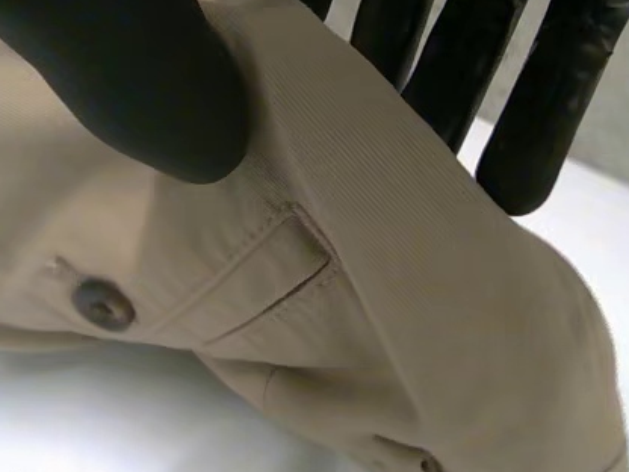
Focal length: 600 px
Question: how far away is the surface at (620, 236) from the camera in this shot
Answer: 50.5 centimetres

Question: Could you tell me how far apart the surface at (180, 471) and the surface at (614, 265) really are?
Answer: 36.5 centimetres

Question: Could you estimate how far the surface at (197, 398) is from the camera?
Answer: 37.5 centimetres

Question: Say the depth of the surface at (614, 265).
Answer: 48.2 centimetres

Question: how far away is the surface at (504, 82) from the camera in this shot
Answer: 57.4 centimetres

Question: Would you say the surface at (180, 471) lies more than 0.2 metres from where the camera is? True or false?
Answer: True

